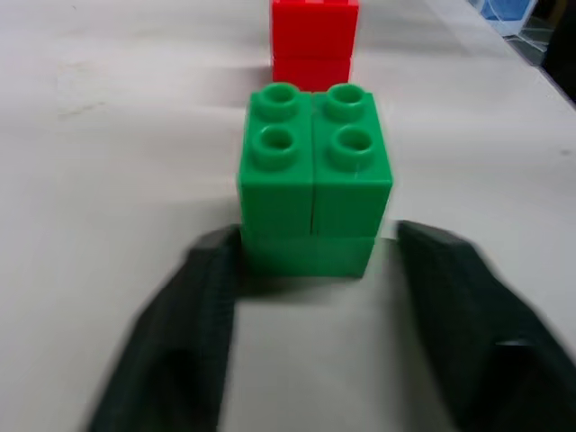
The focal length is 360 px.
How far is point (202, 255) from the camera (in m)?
0.08
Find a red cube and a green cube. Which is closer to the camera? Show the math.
Red cube: pixel (312, 29), depth ≈ 12.5 cm
Green cube: pixel (276, 164), depth ≈ 7.7 cm
Comparison: 7.7 < 12.5
Closer to the camera: green cube
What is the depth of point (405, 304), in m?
0.09
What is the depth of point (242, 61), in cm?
15.7
